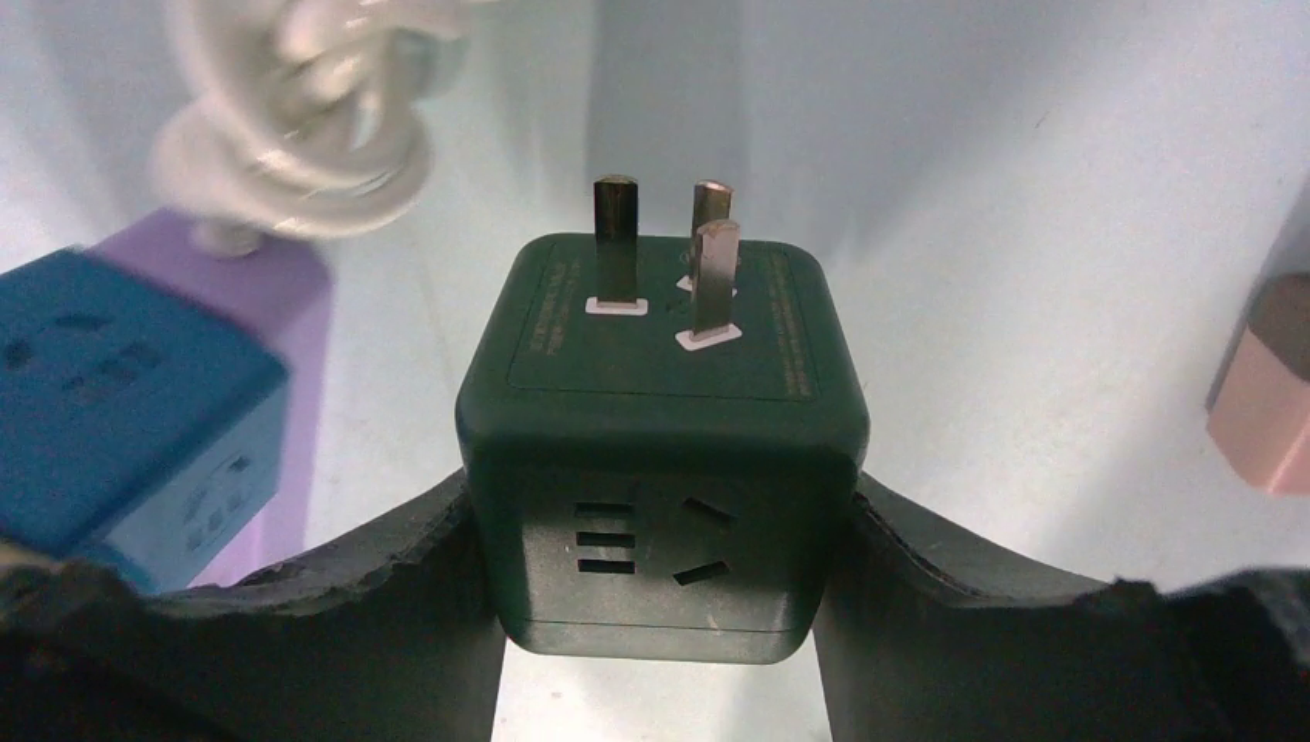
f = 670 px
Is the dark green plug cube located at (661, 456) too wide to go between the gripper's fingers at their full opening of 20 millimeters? Yep.
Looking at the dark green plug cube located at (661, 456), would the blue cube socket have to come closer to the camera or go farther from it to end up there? closer
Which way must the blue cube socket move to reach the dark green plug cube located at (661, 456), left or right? right
